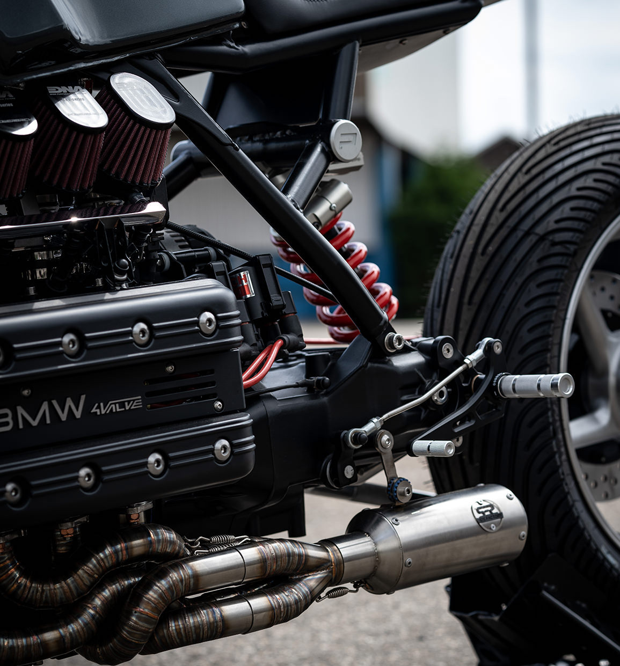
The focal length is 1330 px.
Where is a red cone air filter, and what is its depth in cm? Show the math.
Pixel: (135, 130)
Edge pixels: (130, 74), (139, 184)
Apparent size = sqrt((139 - 130)^2 + (184 - 74)^2) = 110 px
Physical size: about 12.5 cm
Depth = focal length * physical size / apparent size = 1330 * 12.5 / 110 = 151.1 cm
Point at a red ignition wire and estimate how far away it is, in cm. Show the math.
Pixel: (266, 364)
Edge pixels: (244, 388), (282, 339)
Apparent size = sqrt((282 - 244)^2 + (388 - 339)^2) = 62 px
Physical size: about 7.5 cm
Depth = focal length * physical size / apparent size = 1330 * 7.5 / 62 = 160.9 cm
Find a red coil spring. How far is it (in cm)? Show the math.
Pixel: (360, 268)
Edge pixels: (320, 231), (359, 333)
Apparent size = sqrt((359 - 320)^2 + (333 - 231)^2) = 109 px
Physical size: about 16.2 cm
Depth = focal length * physical size / apparent size = 1330 * 16.2 / 109 = 197.7 cm
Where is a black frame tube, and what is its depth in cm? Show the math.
Pixel: (269, 202)
Edge pixels: (139, 60), (387, 334)
Apparent size = sqrt((387 - 139)^2 + (334 - 60)^2) = 370 px
Physical size: about 45.4 cm
Depth = focal length * physical size / apparent size = 1330 * 45.4 / 370 = 163.2 cm
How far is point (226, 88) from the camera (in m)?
1.95
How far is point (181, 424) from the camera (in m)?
1.46
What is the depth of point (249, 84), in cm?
191.6
